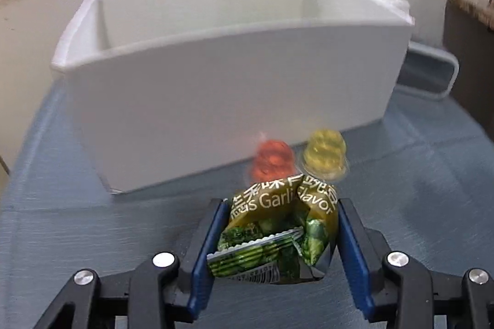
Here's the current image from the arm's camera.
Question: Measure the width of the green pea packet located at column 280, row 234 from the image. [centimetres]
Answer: 4.2 centimetres

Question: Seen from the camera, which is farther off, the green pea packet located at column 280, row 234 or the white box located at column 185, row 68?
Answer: the white box

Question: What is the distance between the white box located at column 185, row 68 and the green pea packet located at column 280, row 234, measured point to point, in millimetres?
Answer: 114 millimetres

